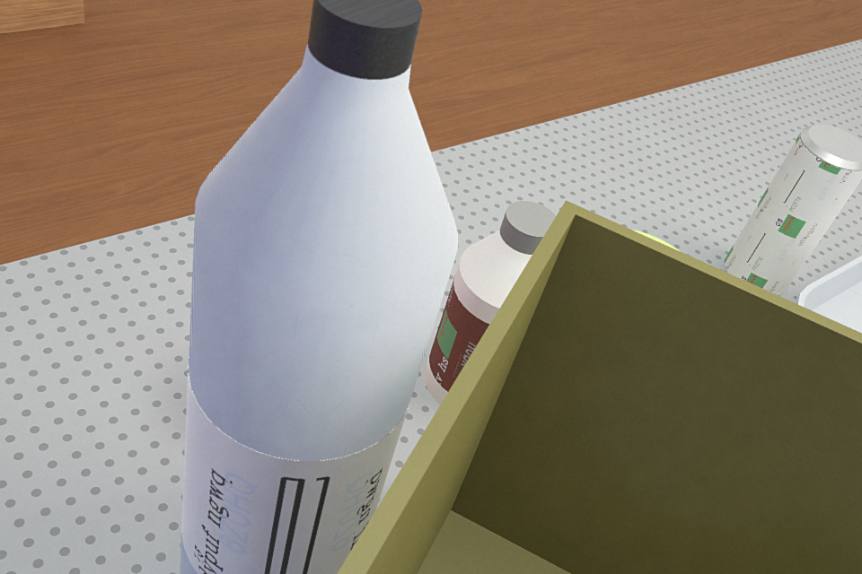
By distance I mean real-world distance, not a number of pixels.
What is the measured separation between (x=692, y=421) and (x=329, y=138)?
0.220 meters

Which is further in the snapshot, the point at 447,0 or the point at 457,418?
the point at 447,0

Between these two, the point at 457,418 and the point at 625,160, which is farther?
the point at 625,160

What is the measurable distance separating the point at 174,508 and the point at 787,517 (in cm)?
30.2

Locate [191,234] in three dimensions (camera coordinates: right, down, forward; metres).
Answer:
(-0.167, -0.037, 0.613)

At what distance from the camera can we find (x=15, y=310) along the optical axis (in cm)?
53.3

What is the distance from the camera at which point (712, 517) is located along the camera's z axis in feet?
1.351

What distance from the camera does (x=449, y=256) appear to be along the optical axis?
28.9 centimetres

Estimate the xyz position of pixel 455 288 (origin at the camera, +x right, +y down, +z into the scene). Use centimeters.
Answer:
(1.4, 0.1, 50.5)

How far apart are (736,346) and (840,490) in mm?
82

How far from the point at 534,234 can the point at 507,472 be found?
0.410ft

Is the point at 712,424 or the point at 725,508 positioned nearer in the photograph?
the point at 712,424

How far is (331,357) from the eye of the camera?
0.279 m

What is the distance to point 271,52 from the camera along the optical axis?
220.3 centimetres

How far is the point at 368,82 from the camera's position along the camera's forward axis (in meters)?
0.243

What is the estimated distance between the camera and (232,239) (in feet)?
0.871

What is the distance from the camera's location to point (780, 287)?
691 millimetres

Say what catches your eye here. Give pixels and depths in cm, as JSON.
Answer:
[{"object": "can", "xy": [796, 207], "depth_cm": 64.1}]
